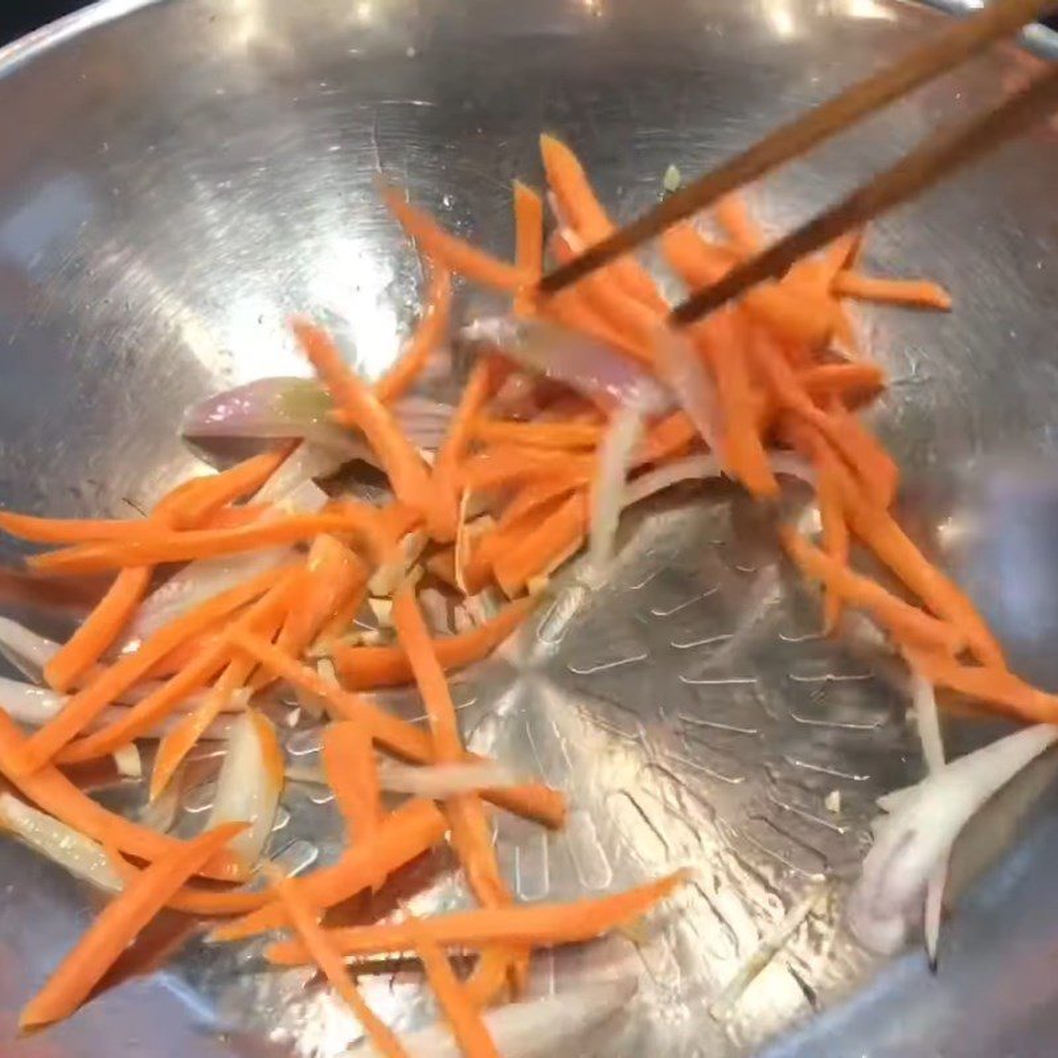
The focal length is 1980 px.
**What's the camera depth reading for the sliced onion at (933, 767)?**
29.8 centimetres

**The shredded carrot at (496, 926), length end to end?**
6.0 centimetres

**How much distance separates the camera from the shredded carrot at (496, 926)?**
27.7 centimetres

